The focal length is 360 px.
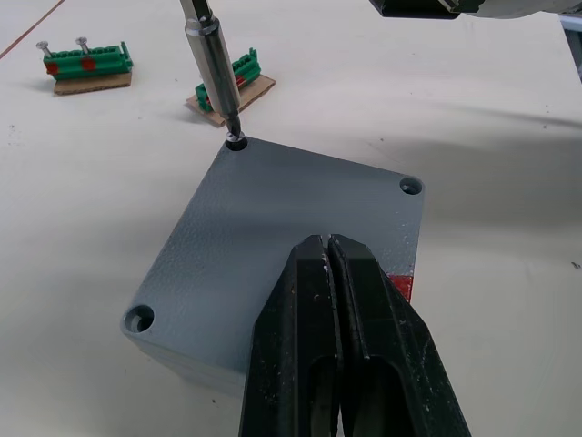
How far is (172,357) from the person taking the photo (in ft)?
0.32

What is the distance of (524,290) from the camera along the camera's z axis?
0.541ft

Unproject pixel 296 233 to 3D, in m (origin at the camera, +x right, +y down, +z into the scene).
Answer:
(0.002, 0.005, 0.108)

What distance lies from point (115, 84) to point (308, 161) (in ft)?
0.55

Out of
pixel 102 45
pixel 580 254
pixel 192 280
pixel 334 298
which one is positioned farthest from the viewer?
pixel 102 45

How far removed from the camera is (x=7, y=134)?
0.659 feet

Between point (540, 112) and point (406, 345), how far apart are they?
0.793 feet

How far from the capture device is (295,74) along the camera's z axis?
9.38 inches

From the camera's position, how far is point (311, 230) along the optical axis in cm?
10.9

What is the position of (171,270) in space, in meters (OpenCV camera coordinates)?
(-0.033, 0.014, 0.098)

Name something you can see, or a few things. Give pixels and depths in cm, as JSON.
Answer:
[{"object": "lid", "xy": [272, 228], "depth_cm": 10.8}, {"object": "box", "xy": [226, 364], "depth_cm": 8.8}]

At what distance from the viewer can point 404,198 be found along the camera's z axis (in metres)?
0.12

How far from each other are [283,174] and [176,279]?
0.05 m

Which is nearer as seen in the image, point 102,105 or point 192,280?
point 192,280

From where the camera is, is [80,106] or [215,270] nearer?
[215,270]

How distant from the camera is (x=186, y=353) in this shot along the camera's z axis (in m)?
0.09

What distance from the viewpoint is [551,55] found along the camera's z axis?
0.27 metres

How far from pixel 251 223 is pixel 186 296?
2.8 cm
